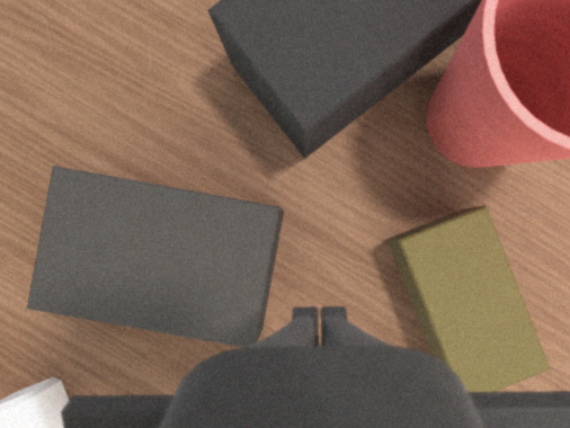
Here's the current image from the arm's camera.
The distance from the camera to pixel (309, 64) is 19.5 cm.
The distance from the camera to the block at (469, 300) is 22.1 cm.
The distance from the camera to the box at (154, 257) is 21.5 cm.
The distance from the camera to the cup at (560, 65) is 21.6 cm.
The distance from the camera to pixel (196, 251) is 21.4 cm.
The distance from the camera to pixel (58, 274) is 21.6 cm.
